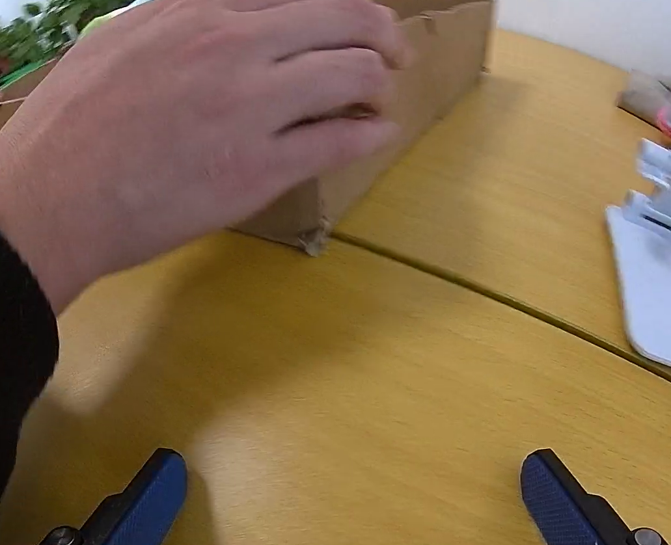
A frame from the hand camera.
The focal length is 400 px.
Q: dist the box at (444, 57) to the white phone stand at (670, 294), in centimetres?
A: 19.7 cm
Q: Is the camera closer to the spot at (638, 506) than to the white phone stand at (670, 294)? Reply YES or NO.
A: YES
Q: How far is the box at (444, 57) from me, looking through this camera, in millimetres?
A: 234 mm
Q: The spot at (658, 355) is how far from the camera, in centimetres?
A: 11.7 cm
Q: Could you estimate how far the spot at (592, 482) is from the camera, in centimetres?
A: 9.2 cm
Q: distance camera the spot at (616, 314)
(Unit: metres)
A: 0.139 m
